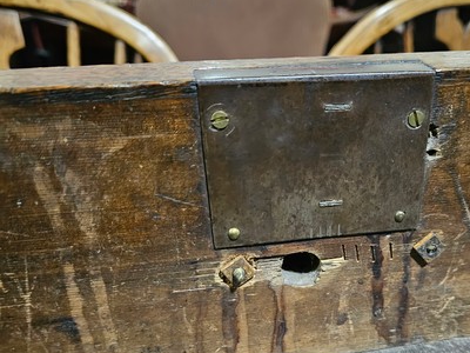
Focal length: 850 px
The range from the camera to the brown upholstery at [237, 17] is 72.9 in.
